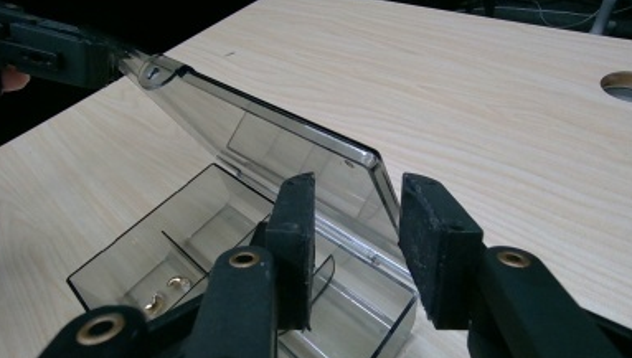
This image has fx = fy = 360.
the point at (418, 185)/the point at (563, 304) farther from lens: the point at (418, 185)
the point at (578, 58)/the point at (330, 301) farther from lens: the point at (578, 58)
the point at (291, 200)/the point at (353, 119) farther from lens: the point at (353, 119)
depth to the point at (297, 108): 39 cm
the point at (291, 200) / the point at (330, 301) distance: 17 cm
